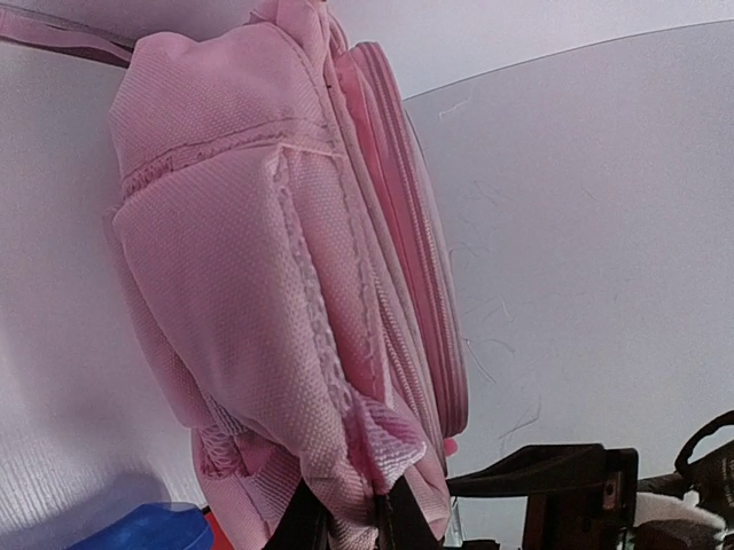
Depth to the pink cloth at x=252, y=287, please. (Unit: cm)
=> 7.3 centimeters
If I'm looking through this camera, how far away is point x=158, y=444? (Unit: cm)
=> 24.2 centimeters
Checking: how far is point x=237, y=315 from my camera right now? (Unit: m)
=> 0.075 meters
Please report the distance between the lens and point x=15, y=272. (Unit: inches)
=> 7.0 inches
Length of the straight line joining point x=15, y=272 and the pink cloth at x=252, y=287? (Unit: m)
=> 0.217 meters
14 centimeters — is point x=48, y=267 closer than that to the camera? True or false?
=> False
